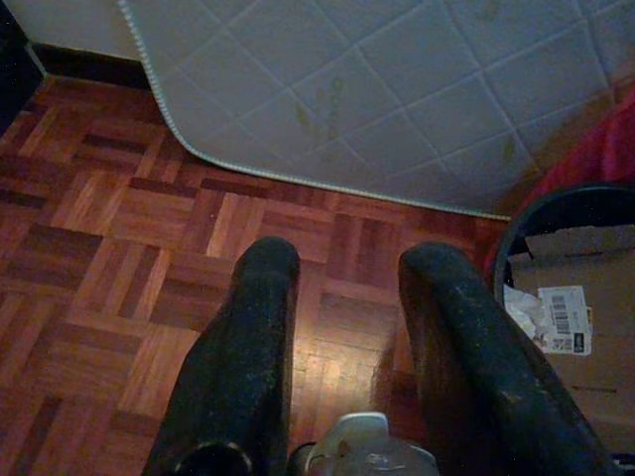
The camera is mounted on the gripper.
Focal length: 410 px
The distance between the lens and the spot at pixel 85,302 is 0.60 metres.
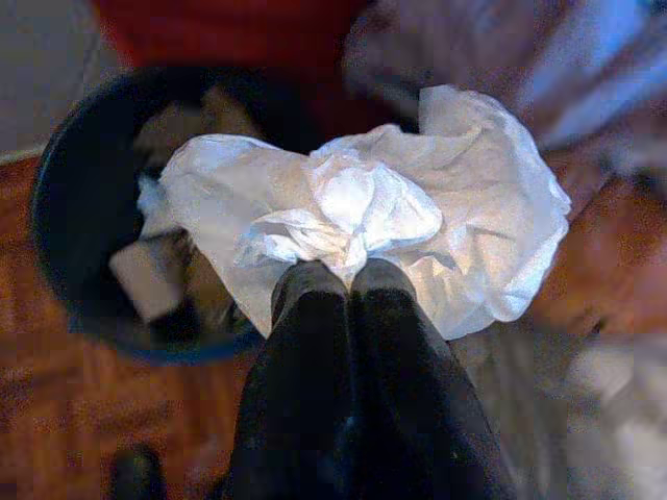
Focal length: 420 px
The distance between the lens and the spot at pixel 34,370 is 0.65 metres.
